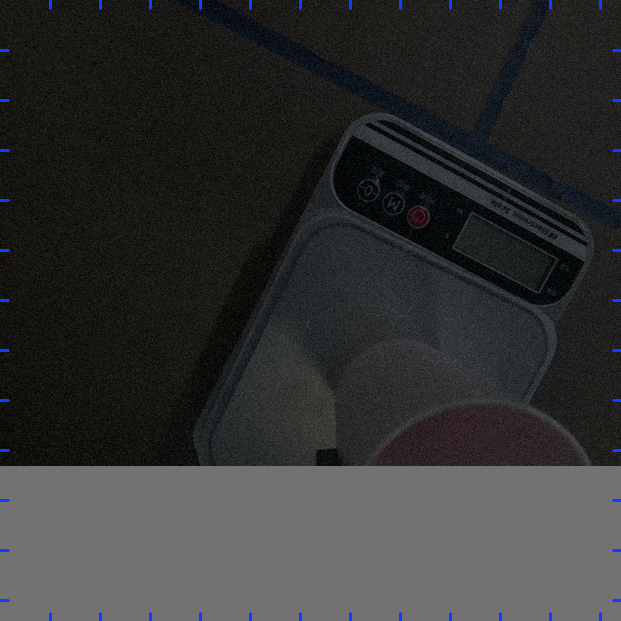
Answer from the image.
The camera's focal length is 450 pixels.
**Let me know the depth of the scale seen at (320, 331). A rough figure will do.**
~220 millimetres

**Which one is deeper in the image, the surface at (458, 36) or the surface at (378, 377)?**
the surface at (458, 36)

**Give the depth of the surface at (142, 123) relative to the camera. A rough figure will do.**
~236 millimetres

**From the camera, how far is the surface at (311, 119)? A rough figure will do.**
~241 millimetres

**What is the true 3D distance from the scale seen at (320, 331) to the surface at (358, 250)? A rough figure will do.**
~44 millimetres

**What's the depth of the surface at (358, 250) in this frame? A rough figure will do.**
~217 millimetres

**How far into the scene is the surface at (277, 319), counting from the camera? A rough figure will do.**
~218 millimetres

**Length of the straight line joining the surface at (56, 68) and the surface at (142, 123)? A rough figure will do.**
~50 millimetres

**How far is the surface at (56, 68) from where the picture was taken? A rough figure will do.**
~230 millimetres

